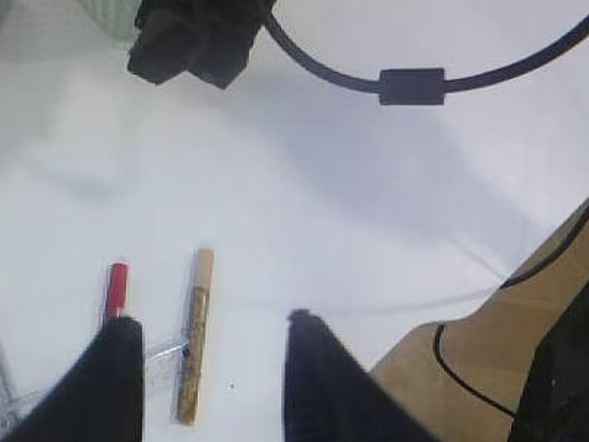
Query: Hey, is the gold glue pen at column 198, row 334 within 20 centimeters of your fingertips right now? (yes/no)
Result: No
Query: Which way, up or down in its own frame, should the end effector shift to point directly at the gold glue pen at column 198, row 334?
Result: Down
